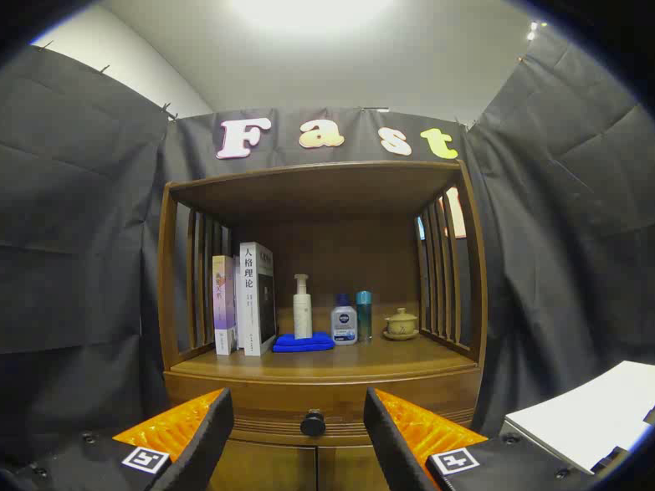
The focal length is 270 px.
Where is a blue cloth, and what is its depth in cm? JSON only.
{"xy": [286, 345], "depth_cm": 57.9}
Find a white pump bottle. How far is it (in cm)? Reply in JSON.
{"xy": [301, 299], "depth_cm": 64.9}
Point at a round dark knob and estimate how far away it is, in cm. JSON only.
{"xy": [312, 427], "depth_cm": 34.1}
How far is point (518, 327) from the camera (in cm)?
92.2
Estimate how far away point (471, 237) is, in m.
0.392
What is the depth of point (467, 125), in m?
1.541
